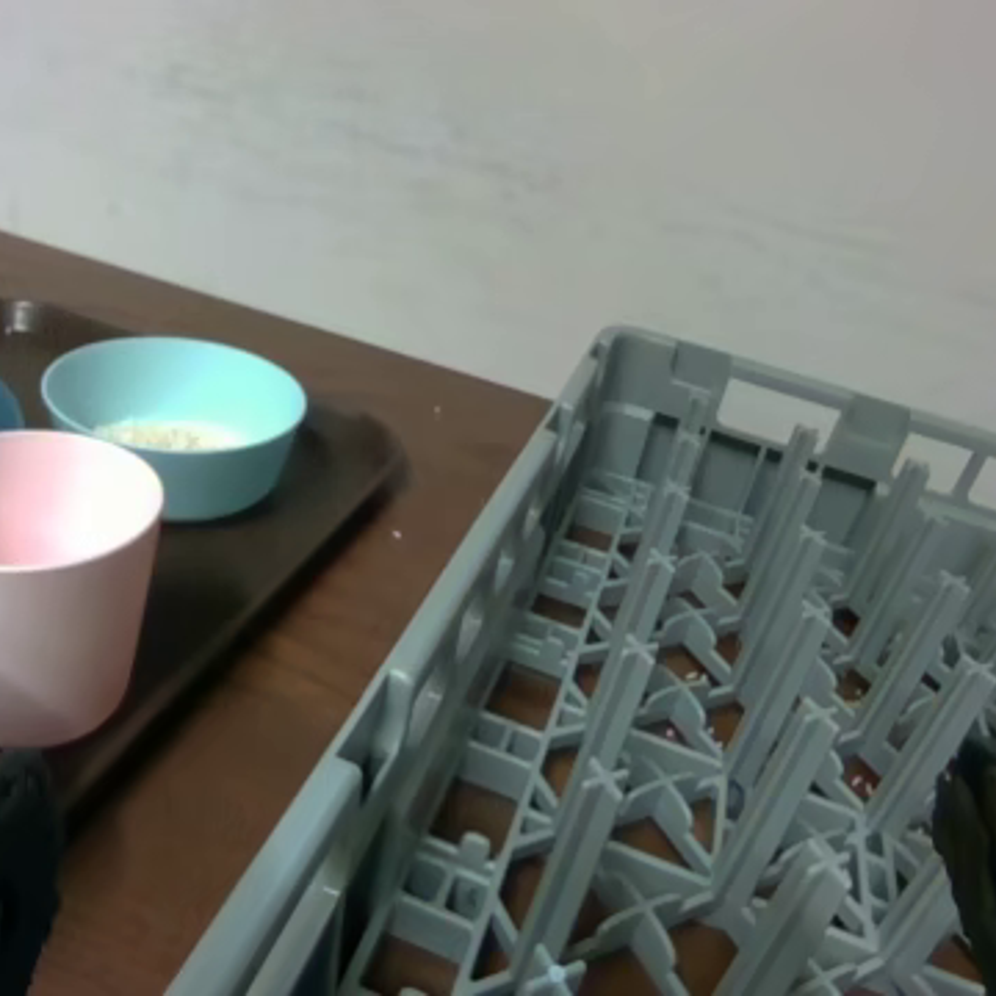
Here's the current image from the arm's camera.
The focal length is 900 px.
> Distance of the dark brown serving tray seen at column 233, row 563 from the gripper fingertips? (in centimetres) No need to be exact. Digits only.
32
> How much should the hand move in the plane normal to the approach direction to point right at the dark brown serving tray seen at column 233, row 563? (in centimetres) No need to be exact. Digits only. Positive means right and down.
(-11, 12)
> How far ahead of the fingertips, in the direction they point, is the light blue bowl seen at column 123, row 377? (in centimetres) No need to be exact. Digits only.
36
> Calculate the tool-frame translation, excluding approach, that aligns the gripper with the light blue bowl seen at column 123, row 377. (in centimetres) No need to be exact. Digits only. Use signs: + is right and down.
(-18, 6)
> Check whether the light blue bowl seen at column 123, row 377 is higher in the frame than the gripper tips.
yes
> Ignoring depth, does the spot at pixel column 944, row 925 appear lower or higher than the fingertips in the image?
lower
